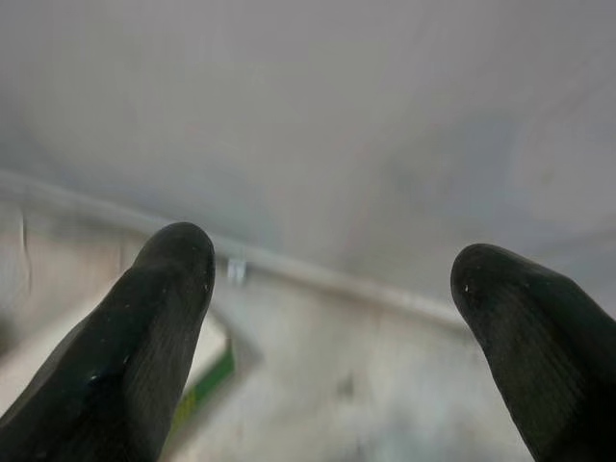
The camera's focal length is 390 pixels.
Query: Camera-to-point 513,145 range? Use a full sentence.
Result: From the viewpoint of this photo, point 513,145 is 14.9 inches away.
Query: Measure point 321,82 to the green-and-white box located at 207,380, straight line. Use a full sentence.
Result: The vector from point 321,82 to the green-and-white box located at 207,380 has a length of 18.0 inches.
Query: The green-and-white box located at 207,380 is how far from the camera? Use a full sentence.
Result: The z-distance from the camera to the green-and-white box located at 207,380 is 23.2 inches.
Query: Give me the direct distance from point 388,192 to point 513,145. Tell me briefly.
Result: Point 388,192 and point 513,145 sit about 5.9 inches from each other.
